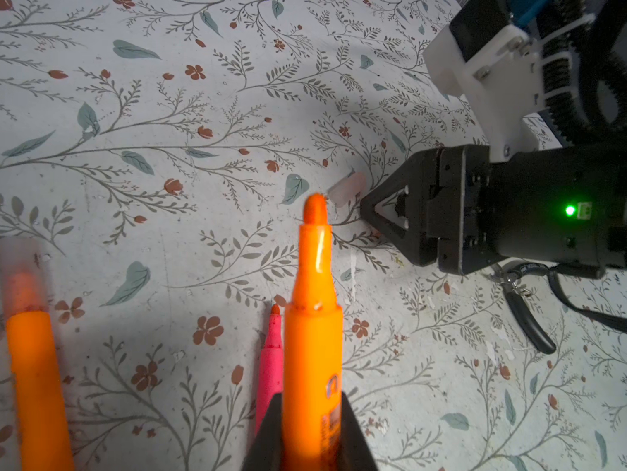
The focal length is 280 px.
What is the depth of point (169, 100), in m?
0.21
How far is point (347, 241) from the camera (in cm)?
22.7
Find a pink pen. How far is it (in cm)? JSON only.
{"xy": [269, 378], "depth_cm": 15.3}
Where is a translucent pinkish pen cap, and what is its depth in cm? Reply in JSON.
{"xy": [24, 294], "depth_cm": 12.6}
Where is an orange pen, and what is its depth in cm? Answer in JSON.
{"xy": [316, 390], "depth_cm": 6.2}
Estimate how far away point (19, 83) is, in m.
0.17
